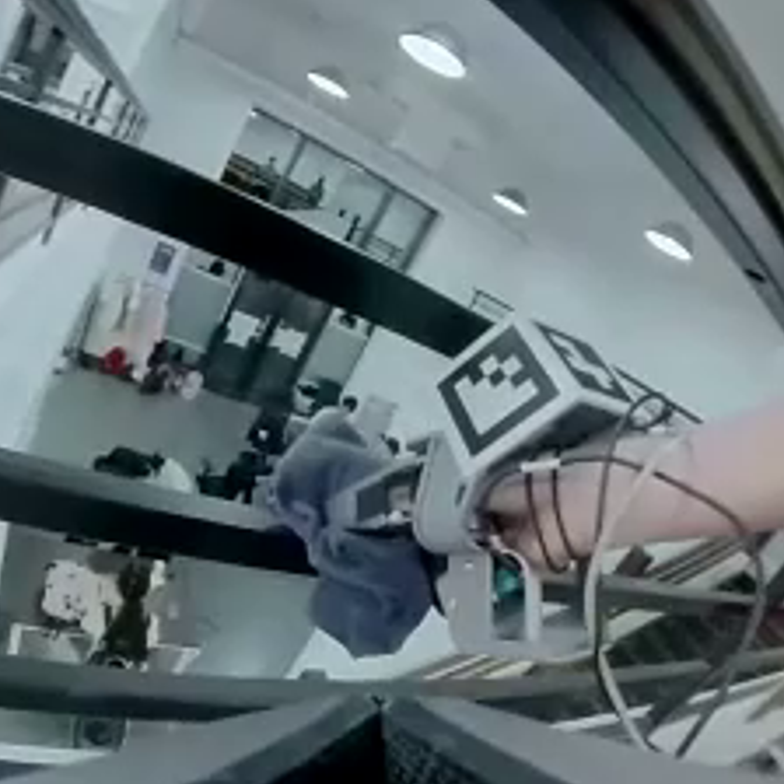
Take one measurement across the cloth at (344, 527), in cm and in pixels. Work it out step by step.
Actual size ~ 16.4 cm
Edge pixels: (308, 426), (389, 653)
Size in pixels = sqrt((389 - 308)**2 + (653 - 426)**2) = 241 px
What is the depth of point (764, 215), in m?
0.347
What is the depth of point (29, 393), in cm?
126.7
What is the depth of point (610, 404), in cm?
24.4
